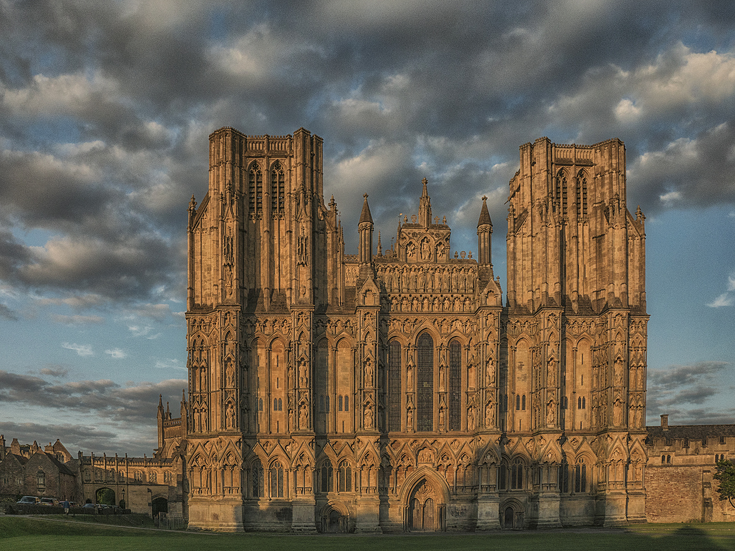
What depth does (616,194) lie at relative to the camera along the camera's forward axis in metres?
72.6

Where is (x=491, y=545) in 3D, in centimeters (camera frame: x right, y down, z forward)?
(765, 1668, 4772)

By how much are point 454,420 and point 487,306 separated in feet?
34.6

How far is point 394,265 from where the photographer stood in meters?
69.7

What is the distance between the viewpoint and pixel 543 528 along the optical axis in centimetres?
6544

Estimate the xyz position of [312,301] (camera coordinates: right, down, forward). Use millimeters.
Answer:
(-4814, 2302, 66838)

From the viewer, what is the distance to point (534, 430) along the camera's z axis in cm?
6781

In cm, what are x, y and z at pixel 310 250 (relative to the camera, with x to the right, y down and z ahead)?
(-507, -220, 6789)

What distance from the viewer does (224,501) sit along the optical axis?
206 feet

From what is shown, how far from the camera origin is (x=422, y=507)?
66721 mm

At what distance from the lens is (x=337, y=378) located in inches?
2656

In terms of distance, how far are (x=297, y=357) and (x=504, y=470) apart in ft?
67.5

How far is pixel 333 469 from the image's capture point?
215 ft

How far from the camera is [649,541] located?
49.1 m

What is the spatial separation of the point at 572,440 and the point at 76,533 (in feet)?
137

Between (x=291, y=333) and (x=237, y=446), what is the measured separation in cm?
1054

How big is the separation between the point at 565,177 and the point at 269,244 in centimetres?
2884

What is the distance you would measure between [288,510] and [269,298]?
18299mm
